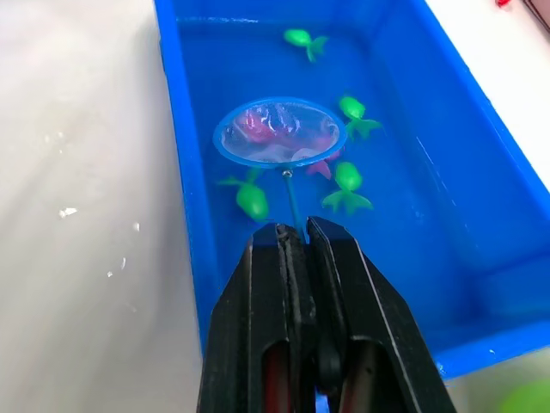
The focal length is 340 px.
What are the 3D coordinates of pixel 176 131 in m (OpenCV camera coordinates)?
(-0.054, -0.039, 0.185)

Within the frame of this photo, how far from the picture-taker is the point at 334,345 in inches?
2.39

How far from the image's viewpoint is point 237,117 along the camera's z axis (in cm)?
19.5

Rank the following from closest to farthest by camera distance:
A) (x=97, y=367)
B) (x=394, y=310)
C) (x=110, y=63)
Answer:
(x=394, y=310), (x=97, y=367), (x=110, y=63)

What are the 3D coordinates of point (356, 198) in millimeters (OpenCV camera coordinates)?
(55, -3, 232)

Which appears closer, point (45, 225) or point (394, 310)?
point (394, 310)

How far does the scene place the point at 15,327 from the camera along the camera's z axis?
0.181 m

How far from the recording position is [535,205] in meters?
0.189

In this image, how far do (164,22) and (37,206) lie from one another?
139 millimetres

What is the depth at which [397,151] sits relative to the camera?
0.259m

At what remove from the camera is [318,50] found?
289 mm

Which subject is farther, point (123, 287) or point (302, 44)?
point (302, 44)

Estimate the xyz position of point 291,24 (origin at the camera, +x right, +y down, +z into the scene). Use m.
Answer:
(0.014, -0.154, 0.289)

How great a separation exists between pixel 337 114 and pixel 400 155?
0.192ft

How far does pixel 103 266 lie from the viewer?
0.202 m

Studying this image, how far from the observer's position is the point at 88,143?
23.5 centimetres

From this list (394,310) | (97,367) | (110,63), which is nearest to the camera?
(394,310)

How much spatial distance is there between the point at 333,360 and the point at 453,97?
0.750 ft

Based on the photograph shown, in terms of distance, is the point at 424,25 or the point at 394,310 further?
the point at 424,25

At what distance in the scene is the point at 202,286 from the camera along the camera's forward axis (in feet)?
0.460

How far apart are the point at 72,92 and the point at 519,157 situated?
0.310 metres

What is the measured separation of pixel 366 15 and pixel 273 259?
0.964 ft

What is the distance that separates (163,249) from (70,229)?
0.194ft
